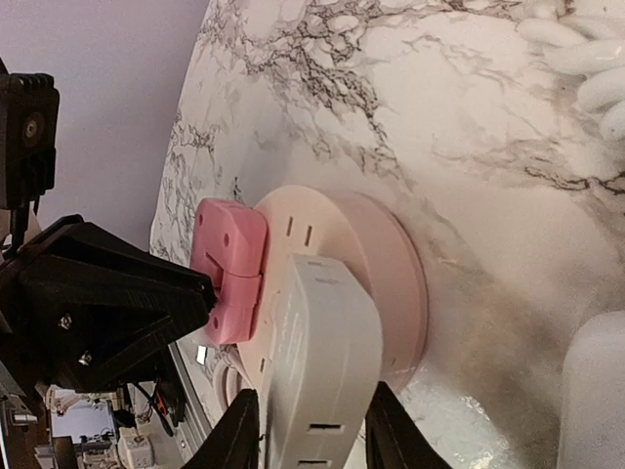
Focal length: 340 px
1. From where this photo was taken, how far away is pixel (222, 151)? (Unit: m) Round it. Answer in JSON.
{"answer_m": 0.27}
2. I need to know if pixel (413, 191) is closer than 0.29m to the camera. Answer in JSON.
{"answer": true}
